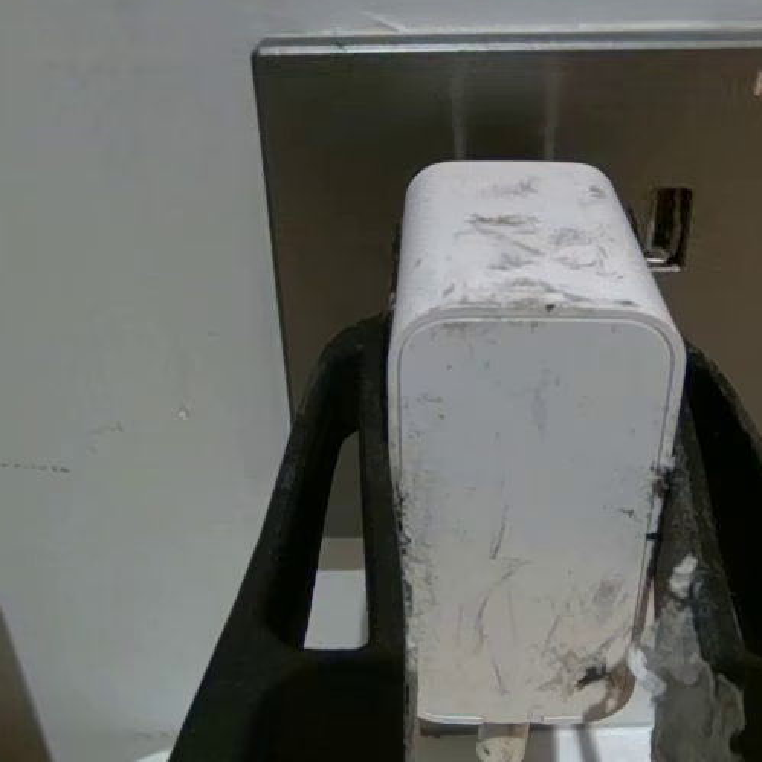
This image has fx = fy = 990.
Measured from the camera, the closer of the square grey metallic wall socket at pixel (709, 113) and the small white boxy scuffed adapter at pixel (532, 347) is the small white boxy scuffed adapter.
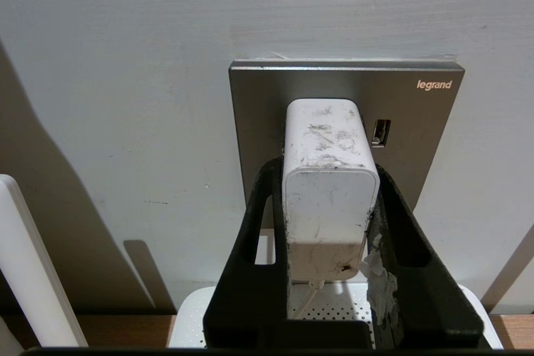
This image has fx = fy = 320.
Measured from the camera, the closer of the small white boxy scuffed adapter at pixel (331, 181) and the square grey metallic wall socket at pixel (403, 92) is the small white boxy scuffed adapter.
